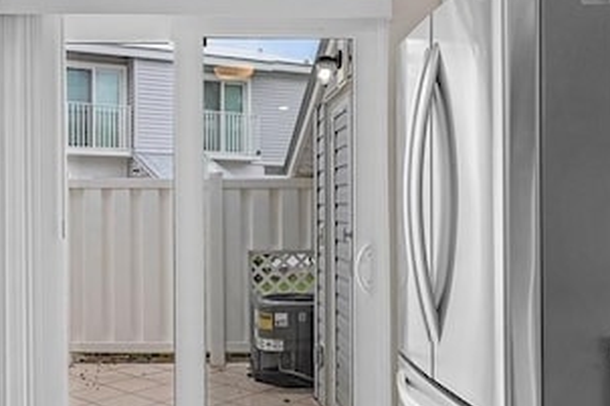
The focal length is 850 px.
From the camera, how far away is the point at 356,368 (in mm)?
3285

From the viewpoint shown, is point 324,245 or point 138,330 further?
point 138,330

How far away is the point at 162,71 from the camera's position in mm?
5951

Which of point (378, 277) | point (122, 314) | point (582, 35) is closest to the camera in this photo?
point (582, 35)

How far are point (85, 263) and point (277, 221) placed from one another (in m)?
1.84

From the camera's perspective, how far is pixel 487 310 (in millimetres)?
2006

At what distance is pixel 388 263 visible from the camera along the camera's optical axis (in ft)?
10.7

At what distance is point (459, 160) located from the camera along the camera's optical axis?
7.09ft

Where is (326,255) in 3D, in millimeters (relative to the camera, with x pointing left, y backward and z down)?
(-77, -3340, 205)

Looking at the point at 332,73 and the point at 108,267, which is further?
the point at 108,267

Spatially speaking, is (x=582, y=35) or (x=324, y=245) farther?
(x=324, y=245)

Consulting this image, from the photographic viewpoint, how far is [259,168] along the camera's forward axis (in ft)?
10.9

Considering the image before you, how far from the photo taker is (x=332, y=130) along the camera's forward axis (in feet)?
10.9

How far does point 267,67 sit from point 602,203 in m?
1.63

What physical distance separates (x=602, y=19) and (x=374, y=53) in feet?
4.55

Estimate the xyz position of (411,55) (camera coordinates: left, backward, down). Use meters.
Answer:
(-0.31, -2.64, -0.44)

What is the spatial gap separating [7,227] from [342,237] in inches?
49.9

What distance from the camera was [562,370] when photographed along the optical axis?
193cm

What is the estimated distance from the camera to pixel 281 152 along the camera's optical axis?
11.0 feet

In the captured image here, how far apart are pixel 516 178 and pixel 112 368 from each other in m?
3.31

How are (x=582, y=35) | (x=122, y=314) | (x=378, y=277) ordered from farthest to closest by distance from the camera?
(x=122, y=314)
(x=378, y=277)
(x=582, y=35)

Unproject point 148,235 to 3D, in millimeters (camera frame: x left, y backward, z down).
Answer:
(895, -4789, 185)

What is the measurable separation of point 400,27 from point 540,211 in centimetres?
151
